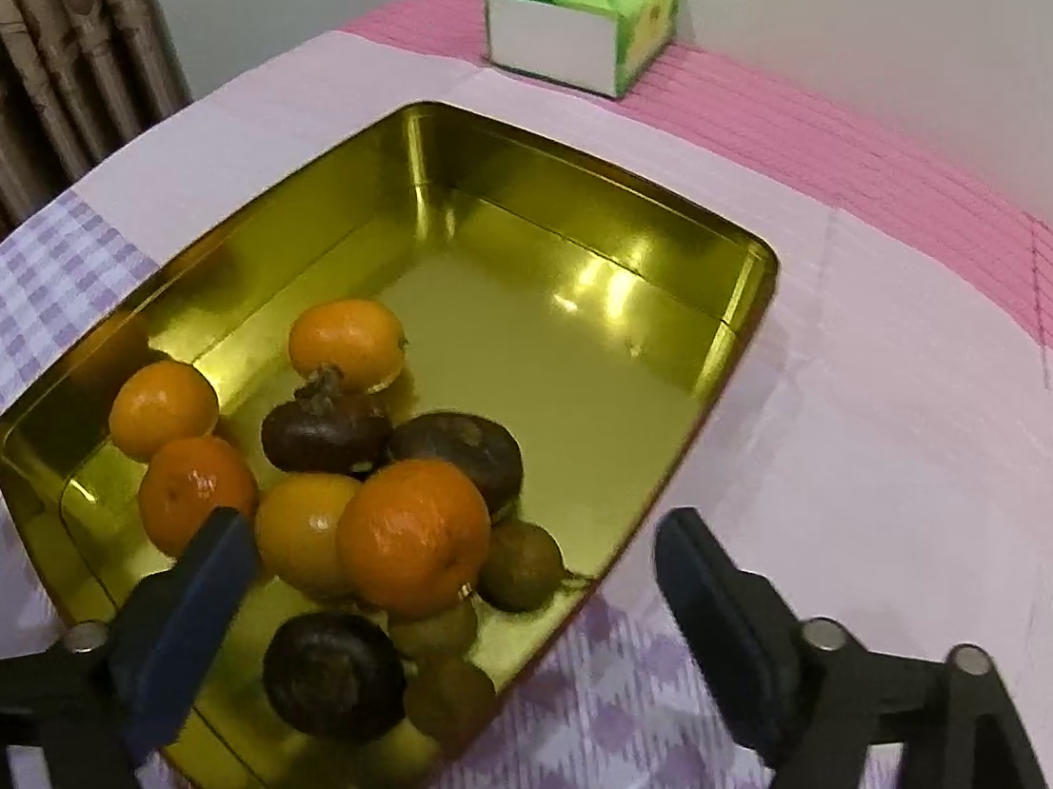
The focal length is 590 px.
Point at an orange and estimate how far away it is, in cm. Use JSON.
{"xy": [411, 537], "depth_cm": 12.6}
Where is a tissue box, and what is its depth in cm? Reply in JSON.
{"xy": [581, 22], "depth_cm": 30.7}
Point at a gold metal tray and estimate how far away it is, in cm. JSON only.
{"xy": [576, 305], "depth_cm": 23.3}
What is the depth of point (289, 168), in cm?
30.5
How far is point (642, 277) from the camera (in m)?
0.238
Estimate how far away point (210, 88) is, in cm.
91.9
